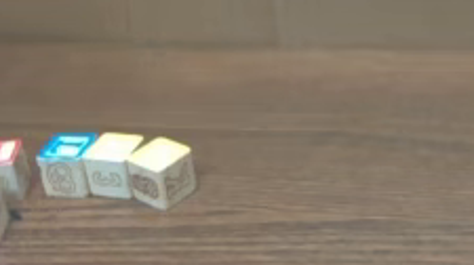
What's the depth to the pale block located at (163, 181), in m? Round it. Reply in plain English.
Answer:
It's 0.42 m away.
Would you say the pale block located at (163, 181) is wider than 0.048 m? Reply YES or NO.
Answer:
NO
